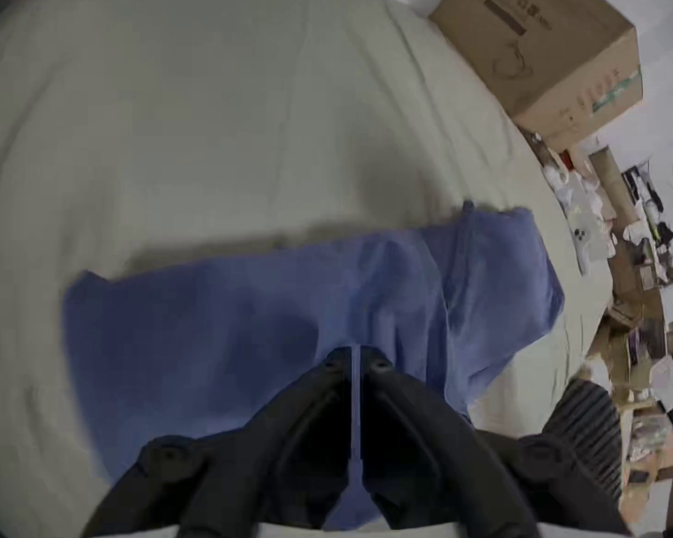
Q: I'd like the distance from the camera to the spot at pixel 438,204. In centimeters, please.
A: About 23.8 centimeters
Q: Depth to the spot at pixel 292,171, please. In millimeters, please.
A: About 178 millimeters
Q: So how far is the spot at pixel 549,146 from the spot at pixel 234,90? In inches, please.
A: About 41.1 inches
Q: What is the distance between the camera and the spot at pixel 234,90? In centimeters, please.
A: About 17.6 centimeters
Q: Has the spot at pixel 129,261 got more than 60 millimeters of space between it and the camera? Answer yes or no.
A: Yes
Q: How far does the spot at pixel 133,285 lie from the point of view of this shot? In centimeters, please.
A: About 11.1 centimeters
